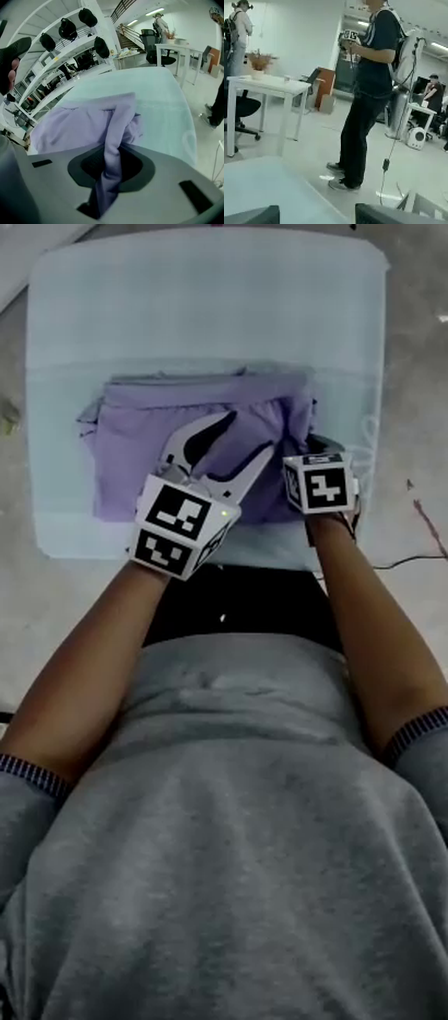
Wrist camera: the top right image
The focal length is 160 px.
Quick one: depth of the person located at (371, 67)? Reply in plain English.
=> The camera is 3.6 feet from the person located at (371, 67).
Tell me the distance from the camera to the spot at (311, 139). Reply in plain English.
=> Roughly 7.4 feet from the viewpoint.
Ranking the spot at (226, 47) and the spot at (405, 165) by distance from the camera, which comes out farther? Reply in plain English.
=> Farther: the spot at (405, 165)
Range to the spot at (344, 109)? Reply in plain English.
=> That's 15.2 feet.
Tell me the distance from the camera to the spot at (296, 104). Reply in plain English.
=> 12.1 feet, roughly.
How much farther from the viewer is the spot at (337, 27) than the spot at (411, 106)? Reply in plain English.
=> 1.9 feet.
